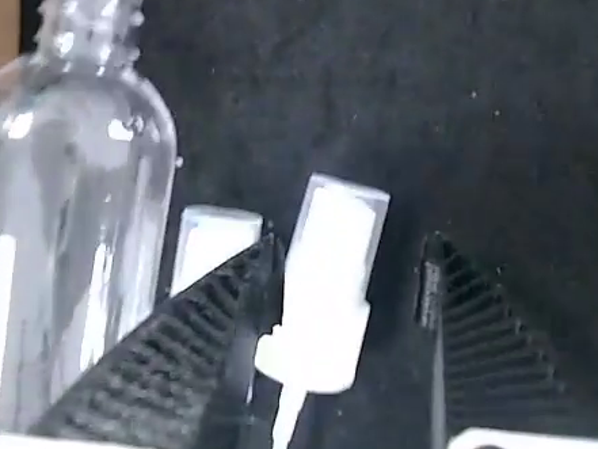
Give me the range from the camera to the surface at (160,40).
Around 13.3 centimeters.
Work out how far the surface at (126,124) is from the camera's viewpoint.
Around 11.9 centimeters.
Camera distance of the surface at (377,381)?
Around 13.6 centimeters.
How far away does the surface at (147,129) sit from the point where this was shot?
Around 12.1 centimeters.
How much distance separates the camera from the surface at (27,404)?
Around 12.5 centimeters.
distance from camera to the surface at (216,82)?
Around 13.2 centimeters.
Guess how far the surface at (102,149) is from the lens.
Around 11.8 centimeters.
